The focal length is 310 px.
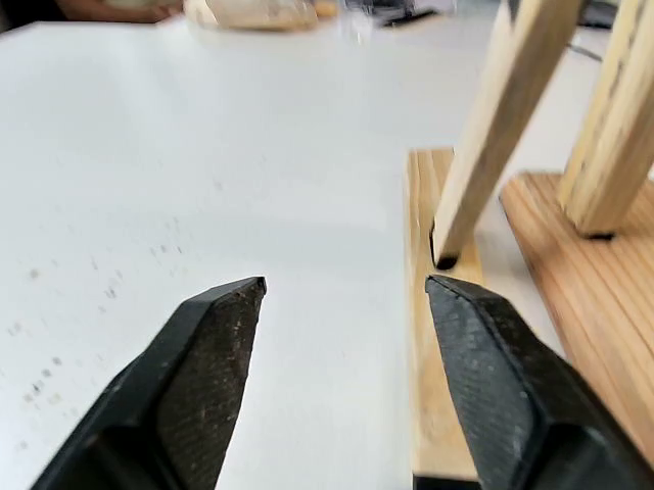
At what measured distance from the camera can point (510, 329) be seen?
2.52 inches

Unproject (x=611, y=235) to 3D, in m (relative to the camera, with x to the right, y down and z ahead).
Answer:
(0.139, -0.015, 0.158)

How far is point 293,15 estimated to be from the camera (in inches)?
18.65

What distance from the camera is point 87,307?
0.485 feet

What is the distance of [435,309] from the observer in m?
0.092

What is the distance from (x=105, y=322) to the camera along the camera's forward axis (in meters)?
0.144

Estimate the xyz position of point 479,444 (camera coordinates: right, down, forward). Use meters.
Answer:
(0.031, 0.039, 0.067)

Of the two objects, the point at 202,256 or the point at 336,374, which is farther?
the point at 202,256

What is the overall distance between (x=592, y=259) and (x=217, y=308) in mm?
166

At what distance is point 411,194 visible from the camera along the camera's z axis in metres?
0.196

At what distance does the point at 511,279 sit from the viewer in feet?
0.534

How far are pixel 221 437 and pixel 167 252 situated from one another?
13.0cm

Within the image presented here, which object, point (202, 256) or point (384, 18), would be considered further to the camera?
point (384, 18)

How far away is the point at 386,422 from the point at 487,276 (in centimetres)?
9.3

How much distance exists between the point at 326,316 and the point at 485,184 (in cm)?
8.9

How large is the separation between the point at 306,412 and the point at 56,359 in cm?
10.9

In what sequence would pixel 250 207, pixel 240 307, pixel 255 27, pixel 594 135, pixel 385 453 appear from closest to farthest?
pixel 240 307 < pixel 385 453 < pixel 594 135 < pixel 250 207 < pixel 255 27

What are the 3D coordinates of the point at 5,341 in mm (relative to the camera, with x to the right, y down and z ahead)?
(-145, 33, 134)

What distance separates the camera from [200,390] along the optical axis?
6.3 centimetres

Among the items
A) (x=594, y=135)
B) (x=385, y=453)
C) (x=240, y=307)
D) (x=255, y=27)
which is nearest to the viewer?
(x=240, y=307)

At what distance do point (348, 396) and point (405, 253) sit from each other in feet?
0.268

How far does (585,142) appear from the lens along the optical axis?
14.9 centimetres

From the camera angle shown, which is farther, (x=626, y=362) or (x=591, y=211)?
(x=591, y=211)
